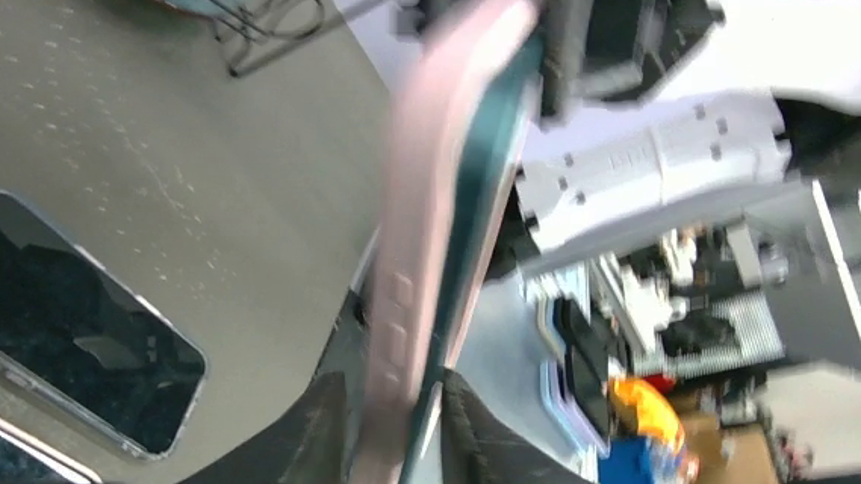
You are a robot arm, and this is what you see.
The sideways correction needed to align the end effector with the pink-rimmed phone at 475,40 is 12 mm to the right.
